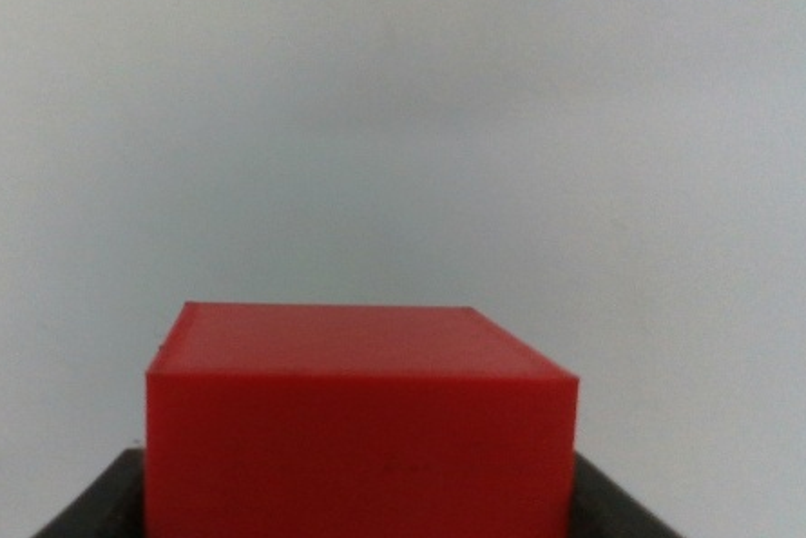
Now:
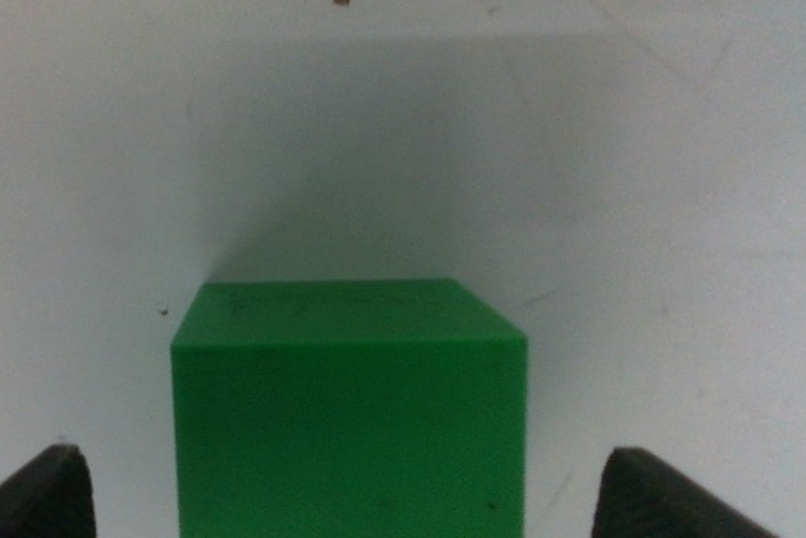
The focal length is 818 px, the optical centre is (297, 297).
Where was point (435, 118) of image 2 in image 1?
out of view
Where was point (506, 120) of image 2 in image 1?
out of view
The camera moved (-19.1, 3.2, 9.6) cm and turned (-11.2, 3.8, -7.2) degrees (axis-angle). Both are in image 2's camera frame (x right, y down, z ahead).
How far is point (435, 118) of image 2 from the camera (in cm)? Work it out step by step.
Same point in image 1: out of view, so can't triangulate
Estimated depth ≈ 15.5 cm
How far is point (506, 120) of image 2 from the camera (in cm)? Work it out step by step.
Same point in image 1: out of view, so can't triangulate
Estimated depth ≈ 15.5 cm
